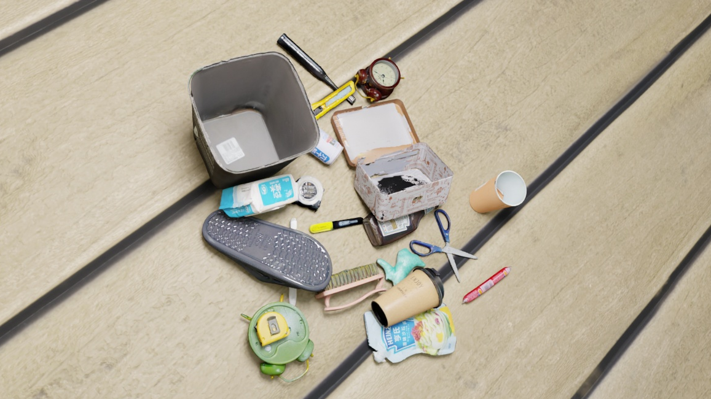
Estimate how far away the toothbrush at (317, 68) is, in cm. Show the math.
Opposite edges: (279, 37), (352, 104)
Actual span across the line of sight ≈ 21.7 cm
Span in pixels = √((352 − 279)² + (104 − 37)²) = 99 px
Focal length ≈ 560 px
Depth = focal length × actual span / span in pixels = 560 × 21.7 / 99 = 122.7 cm
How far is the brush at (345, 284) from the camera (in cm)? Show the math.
Opposite edges: (317, 299), (381, 268)
Actual span across the line of sight ≈ 14.4 cm
Span in pixels = √((381 − 317)² + (299 − 268)²) = 71 px
Depth = focal length × actual span / span in pixels = 560 × 14.4 / 71 = 113.6 cm
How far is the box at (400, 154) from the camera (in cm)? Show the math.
Opposite edges: (375, 103), (414, 213)
Actual span across the line of sight ≈ 25.1 cm
Span in pixels = √((414 − 375)² + (213 − 103)²) = 117 px
Depth = focal length × actual span / span in pixels = 560 × 25.1 / 117 = 120.1 cm
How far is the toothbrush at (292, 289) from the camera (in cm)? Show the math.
Opposite edges: (293, 217), (292, 305)
Actual span across the line of sight ≈ 17.6 cm
Span in pixels = √((293 − 292)² + (305 − 217)²) = 88 px
Depth = focal length × actual span / span in pixels = 560 × 17.6 / 88 = 112.0 cm
